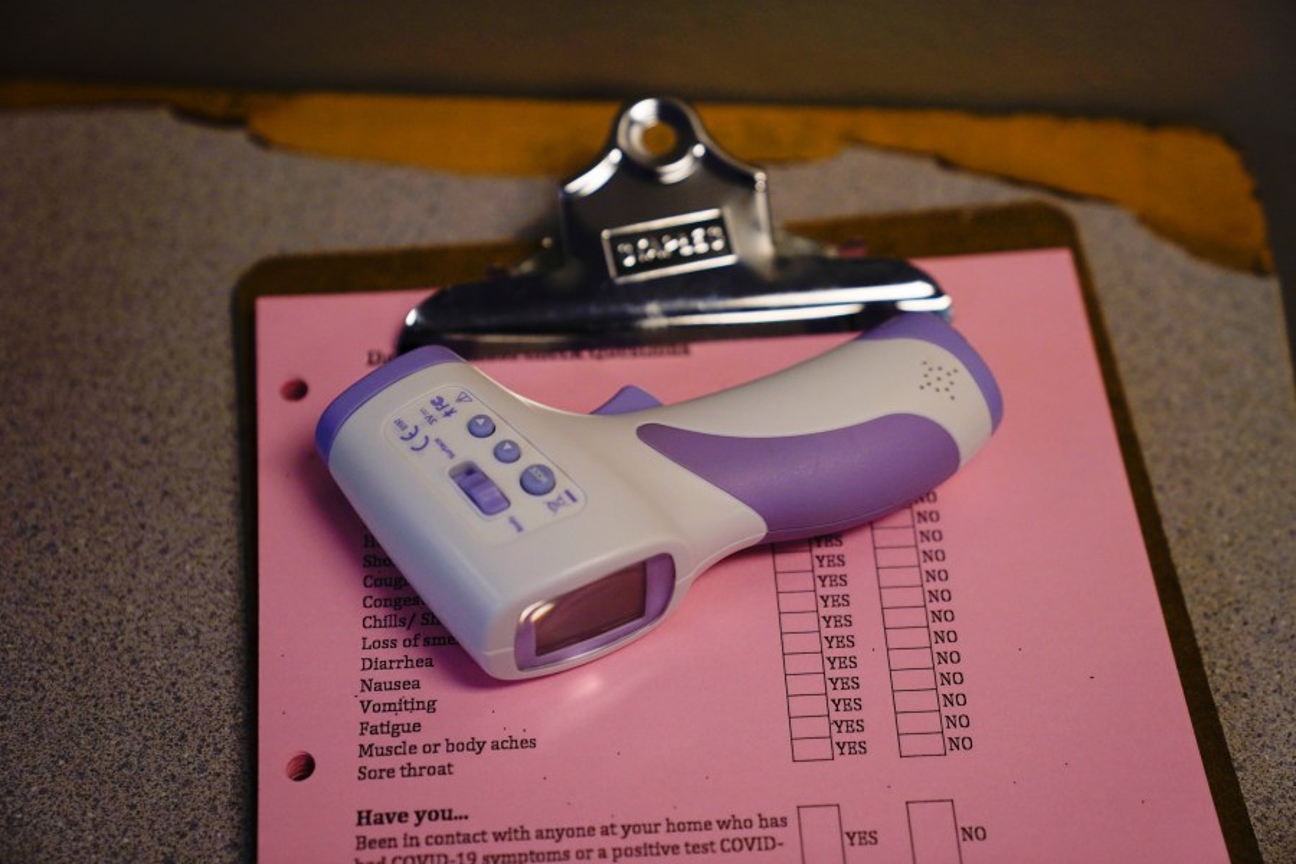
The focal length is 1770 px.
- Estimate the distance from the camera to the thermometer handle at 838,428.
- 396 millimeters
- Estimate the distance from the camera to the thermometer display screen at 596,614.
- 382 millimeters
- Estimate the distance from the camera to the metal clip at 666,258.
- 440 millimeters
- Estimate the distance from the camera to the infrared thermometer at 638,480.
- 383 millimeters
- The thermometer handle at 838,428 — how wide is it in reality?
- 39 millimeters
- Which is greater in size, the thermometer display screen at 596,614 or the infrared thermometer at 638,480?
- the infrared thermometer
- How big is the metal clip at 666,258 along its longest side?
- 127 millimeters
